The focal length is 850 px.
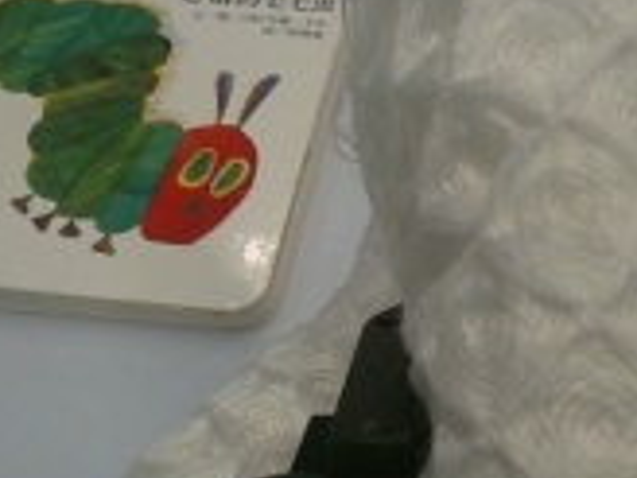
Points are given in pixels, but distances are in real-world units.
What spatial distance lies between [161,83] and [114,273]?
69mm

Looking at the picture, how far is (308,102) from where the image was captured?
26.1cm

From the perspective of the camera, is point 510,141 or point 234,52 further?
point 234,52

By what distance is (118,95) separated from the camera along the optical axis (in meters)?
0.27

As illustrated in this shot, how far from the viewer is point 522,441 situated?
66 millimetres

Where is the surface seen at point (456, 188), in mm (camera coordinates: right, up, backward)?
(13, 5, -78)

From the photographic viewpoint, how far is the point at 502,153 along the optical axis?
76mm

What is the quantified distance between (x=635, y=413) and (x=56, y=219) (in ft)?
0.68

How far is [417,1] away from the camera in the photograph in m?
0.09

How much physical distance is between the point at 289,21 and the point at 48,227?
0.327 ft

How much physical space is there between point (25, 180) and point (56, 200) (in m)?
0.01

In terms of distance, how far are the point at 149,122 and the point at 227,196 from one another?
0.04m

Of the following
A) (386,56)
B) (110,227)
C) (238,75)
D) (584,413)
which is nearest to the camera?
(584,413)

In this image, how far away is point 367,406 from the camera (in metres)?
0.08

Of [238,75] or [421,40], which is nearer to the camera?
[421,40]

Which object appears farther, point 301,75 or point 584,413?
point 301,75

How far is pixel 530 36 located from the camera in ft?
0.26

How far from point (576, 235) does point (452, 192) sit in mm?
13

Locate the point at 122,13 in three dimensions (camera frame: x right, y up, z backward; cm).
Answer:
(-6.1, 7.2, -29.7)

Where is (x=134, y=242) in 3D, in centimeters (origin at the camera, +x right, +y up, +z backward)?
(-4.8, -0.2, -24.0)

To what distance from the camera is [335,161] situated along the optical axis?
0.26 m

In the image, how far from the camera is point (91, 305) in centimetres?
23.5

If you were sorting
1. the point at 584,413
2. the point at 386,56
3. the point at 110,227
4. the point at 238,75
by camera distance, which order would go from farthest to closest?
the point at 238,75
the point at 110,227
the point at 386,56
the point at 584,413
